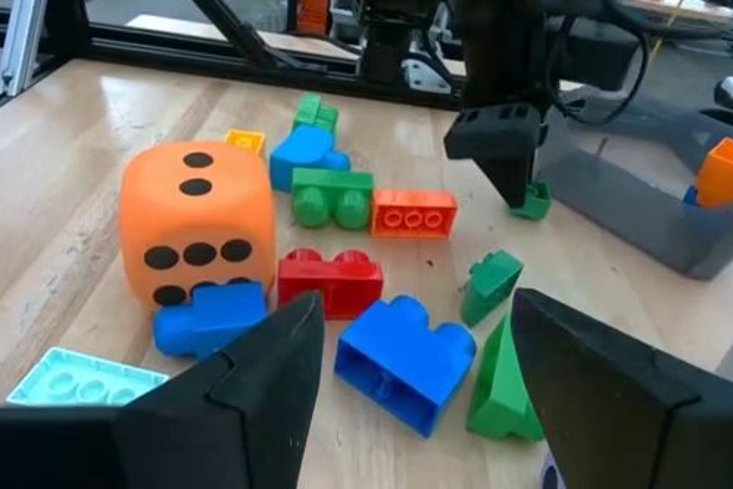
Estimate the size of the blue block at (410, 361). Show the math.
True span ~ 6.5 cm
Edge pixels: (350, 325), (457, 389)
Apparent span = sqrt((457 - 350)**2 + (389 - 325)**2) = 125 px
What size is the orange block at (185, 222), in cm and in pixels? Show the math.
True span ~ 7.8 cm
Edge pixels: (120, 232), (273, 211)
Apparent span = sqrt((273 - 120)**2 + (232 - 211)**2) = 154 px
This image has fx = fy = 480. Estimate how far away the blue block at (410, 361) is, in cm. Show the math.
Distance = focal length * true span / apparent span = 480 * 6.5 / 125 = 25.0 cm
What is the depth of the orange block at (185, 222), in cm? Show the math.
Distance = focal length * true span / apparent span = 480 * 7.8 / 154 = 24.3 cm
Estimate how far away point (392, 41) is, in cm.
54.0
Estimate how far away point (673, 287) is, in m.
0.371
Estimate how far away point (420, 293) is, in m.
0.330
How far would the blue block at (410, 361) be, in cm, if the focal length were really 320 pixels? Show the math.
Distance = focal length * true span / apparent span = 320 * 6.5 / 125 = 16.6 cm
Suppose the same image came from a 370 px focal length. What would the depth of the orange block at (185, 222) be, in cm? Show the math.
Distance = focal length * true span / apparent span = 370 * 7.8 / 154 = 18.7 cm
